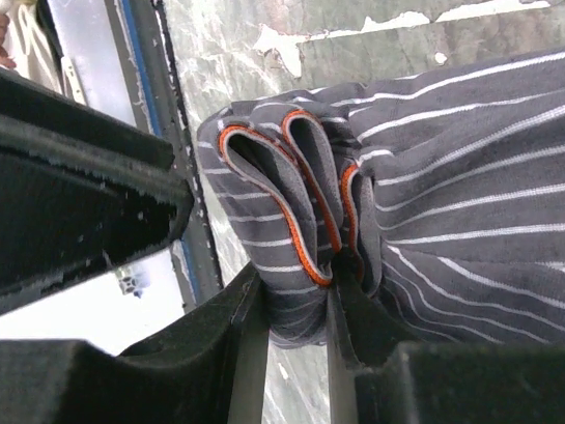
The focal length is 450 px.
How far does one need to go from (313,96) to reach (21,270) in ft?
0.271

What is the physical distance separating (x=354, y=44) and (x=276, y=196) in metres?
0.051

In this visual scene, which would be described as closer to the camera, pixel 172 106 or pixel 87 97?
pixel 172 106

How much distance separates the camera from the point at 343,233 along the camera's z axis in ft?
0.378

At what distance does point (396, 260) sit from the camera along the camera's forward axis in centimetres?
10.9

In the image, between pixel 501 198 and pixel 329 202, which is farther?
pixel 329 202

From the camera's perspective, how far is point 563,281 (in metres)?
0.075

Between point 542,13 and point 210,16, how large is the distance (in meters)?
0.154

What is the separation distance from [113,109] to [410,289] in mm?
425

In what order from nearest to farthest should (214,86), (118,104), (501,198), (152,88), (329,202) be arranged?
(501,198) < (329,202) < (214,86) < (152,88) < (118,104)

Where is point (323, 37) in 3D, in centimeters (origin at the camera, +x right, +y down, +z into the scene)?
(1.3, -5.2, 13.3)

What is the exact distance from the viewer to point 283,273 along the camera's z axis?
11.1 cm

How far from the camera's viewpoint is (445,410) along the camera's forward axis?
0.029 metres

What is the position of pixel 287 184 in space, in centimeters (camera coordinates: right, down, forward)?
(0.1, -0.6, 10.2)

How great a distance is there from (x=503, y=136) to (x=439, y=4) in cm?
3.6

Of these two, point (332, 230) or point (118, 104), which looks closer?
point (332, 230)

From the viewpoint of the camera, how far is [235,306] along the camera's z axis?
0.328 feet

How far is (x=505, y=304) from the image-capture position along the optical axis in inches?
3.39

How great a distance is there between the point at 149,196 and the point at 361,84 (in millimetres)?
62

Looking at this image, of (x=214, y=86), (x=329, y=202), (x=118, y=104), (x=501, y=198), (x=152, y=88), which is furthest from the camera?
(x=118, y=104)

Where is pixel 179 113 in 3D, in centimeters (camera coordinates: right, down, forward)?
(-6.1, -5.9, 27.5)

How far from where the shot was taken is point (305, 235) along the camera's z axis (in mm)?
106

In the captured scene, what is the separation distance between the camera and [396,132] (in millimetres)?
102
